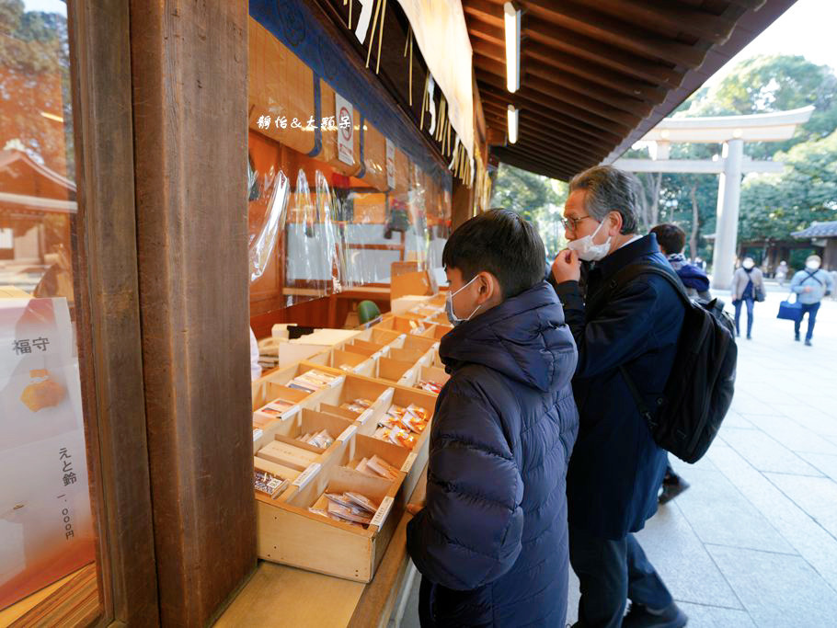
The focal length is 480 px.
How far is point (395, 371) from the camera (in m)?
2.88
